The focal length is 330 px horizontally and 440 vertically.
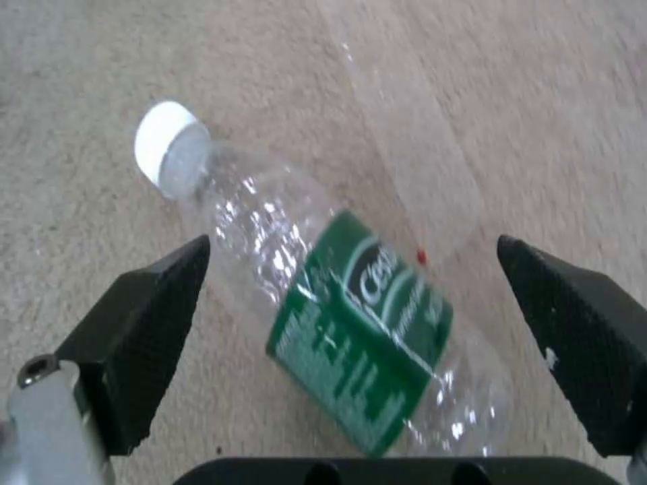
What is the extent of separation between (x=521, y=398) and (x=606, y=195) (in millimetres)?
103

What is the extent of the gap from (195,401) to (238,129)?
0.12 metres

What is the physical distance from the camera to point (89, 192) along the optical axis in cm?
18.4

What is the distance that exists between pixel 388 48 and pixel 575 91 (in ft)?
0.38

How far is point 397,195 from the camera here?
7.45 inches

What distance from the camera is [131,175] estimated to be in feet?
0.61

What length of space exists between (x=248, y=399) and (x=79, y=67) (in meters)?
0.18

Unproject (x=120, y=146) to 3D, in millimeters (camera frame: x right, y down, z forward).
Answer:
(-119, -42, 190)

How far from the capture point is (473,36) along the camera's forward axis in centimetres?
21.1

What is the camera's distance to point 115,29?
0.662 ft

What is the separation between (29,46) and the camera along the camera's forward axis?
0.662ft

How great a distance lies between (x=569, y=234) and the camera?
182mm

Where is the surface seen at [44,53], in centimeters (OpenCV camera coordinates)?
(-17.3, -8.7, 20.1)

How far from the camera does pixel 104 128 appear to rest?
19.1 centimetres

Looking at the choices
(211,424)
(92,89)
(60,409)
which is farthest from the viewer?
(92,89)

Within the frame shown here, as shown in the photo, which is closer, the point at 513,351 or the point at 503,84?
the point at 513,351

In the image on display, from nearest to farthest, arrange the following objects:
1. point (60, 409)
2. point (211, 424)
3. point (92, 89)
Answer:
point (60, 409)
point (211, 424)
point (92, 89)

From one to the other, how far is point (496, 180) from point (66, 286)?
24.3 centimetres

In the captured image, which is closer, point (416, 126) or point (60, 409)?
point (60, 409)

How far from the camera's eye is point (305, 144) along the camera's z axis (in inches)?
7.66

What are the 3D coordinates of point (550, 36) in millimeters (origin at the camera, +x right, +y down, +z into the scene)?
(146, -99, 209)

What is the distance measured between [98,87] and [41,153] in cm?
4.2
